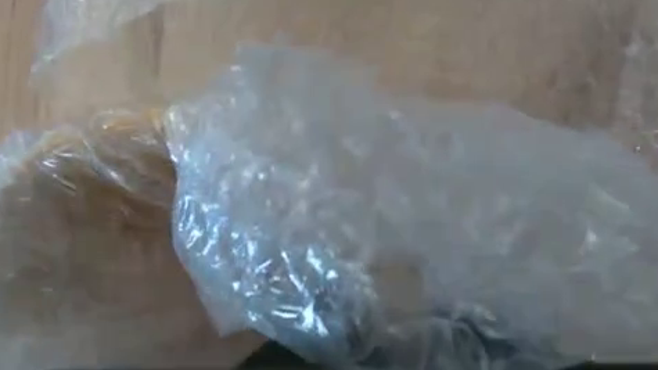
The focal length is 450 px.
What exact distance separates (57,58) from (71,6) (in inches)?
0.76

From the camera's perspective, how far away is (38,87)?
16.7 centimetres

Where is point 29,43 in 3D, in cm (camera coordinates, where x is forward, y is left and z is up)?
(16.7, 10.9, 5.1)

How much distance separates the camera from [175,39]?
15.8 cm

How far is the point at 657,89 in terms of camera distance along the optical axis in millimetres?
133

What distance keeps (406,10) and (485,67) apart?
31 millimetres

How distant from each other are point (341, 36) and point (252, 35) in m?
0.030

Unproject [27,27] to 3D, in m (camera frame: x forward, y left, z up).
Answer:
(0.166, 0.109, 0.057)

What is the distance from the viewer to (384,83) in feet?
0.481

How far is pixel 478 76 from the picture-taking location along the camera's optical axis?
0.141 m

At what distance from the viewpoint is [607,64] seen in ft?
0.442

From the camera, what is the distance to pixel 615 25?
0.439ft

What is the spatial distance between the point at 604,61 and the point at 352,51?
0.077m

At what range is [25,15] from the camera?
6.54 inches

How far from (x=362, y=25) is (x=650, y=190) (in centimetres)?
10.3

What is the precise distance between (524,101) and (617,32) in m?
0.033

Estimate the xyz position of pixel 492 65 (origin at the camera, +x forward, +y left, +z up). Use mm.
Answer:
(141, -51, 37)

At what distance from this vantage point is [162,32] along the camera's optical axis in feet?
0.519
